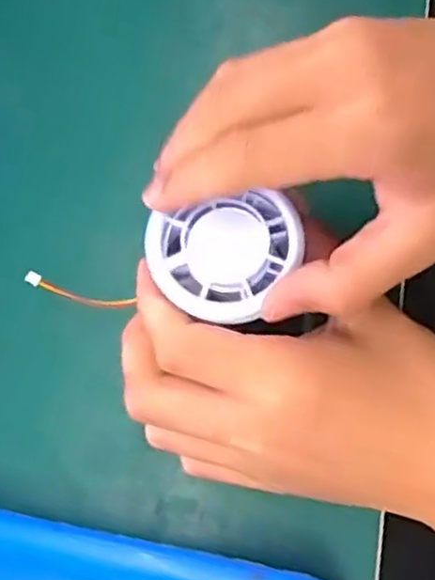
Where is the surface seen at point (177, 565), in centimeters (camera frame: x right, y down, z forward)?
(-1.4, 10.1, 27.0)

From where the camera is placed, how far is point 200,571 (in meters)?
0.269

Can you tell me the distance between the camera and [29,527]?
27.4 cm

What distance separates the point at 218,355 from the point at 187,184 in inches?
2.36

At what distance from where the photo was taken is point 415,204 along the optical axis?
0.227 metres

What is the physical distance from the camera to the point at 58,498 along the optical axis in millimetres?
309

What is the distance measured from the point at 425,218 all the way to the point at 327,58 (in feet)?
0.197

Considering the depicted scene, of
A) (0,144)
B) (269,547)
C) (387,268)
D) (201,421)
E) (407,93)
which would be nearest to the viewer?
(407,93)

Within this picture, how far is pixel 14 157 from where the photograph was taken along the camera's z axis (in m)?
0.342

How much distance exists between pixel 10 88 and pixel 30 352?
129 millimetres

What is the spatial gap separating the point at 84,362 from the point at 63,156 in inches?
3.92

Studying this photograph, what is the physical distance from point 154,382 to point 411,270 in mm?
99

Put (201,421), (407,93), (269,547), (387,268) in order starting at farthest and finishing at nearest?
(269,547)
(201,421)
(387,268)
(407,93)

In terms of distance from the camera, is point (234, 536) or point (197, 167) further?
point (234, 536)

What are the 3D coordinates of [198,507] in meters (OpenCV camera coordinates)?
(-0.007, 0.088, 0.299)

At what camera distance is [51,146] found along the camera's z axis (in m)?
0.347

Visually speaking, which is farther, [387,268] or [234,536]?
[234,536]

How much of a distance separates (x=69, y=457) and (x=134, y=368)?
0.231 feet

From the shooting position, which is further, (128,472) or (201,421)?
(128,472)

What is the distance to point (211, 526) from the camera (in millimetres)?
299

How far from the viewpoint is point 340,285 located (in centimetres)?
23.8

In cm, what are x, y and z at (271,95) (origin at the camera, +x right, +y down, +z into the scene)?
(1.7, -6.2, 22.4)

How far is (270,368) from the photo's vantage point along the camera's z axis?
244 millimetres
